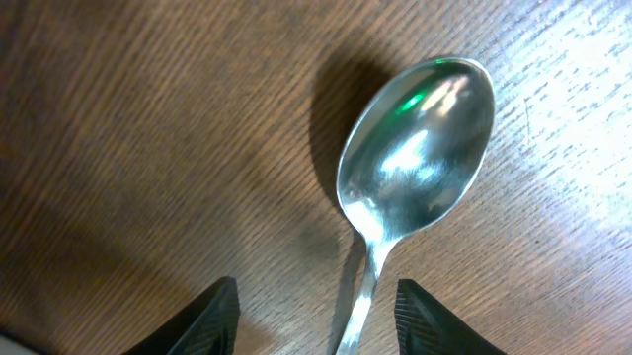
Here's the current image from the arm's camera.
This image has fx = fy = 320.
### Going 0.03 m along the direction the fingers point: short of the steel spoon seen at (409, 164) still? Yes or no?
no

### gripper has to go left to reach the steel spoon seen at (409, 164)? Yes or no?
no

### In the eye-in-hand camera, how far vertically is the steel spoon seen at (409, 164) from the gripper's approach line, in m? Leave out the unit. Positive means down.
-0.035

